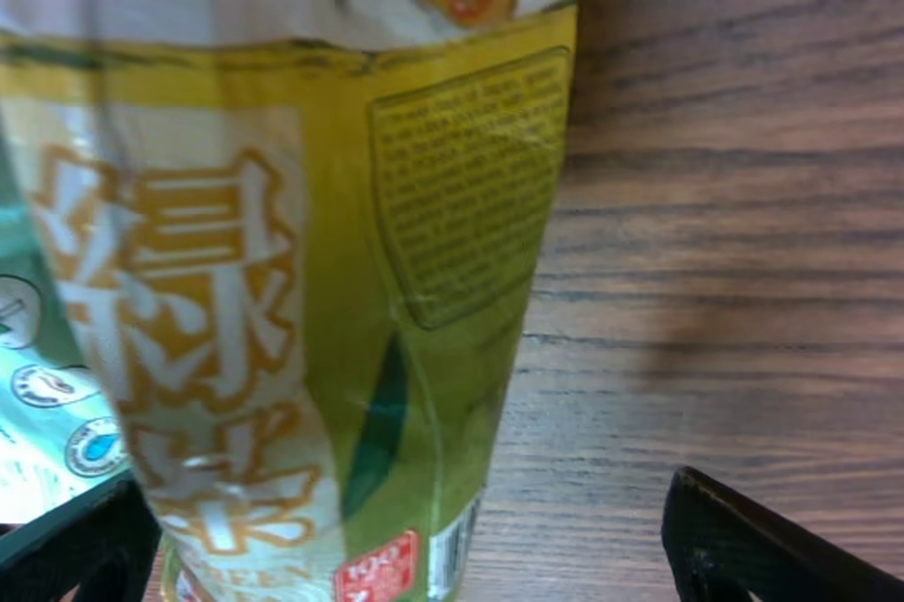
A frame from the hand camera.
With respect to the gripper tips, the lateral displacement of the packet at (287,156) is 1.0 cm left.
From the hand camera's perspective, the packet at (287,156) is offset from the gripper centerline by 6.3 cm up.
